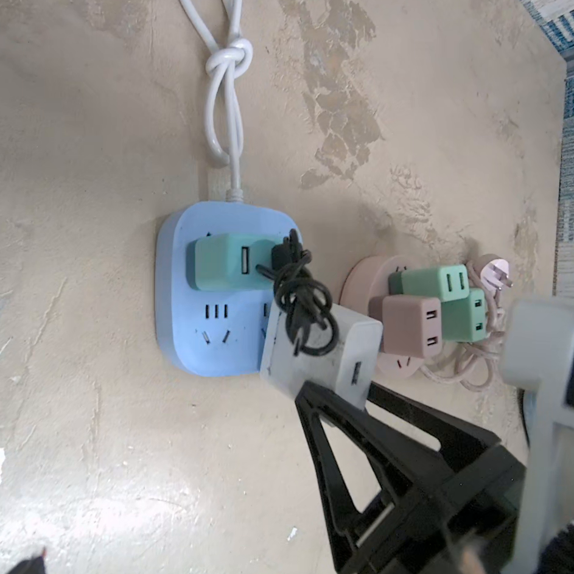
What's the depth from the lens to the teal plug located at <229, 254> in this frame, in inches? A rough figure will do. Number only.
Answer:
9
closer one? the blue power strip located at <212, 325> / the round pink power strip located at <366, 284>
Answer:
blue power strip
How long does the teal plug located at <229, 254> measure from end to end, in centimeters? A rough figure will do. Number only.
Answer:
4
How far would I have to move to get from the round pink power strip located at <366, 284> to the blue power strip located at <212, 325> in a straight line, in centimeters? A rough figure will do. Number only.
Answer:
16
